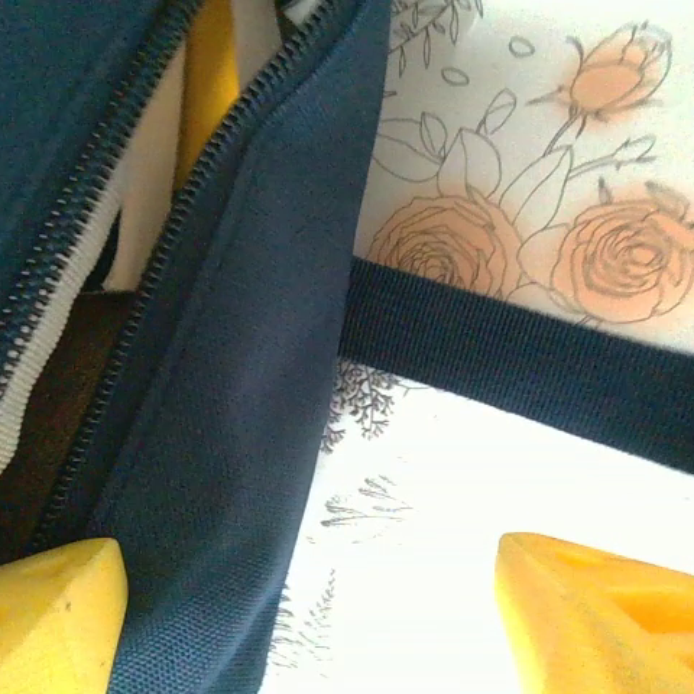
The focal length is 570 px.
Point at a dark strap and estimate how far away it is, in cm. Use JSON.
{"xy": [529, 363], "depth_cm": 12.8}
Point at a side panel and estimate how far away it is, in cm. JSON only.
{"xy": [224, 434], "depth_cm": 10.5}
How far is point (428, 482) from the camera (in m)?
0.143
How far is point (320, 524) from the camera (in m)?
0.161
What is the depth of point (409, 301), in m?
0.141
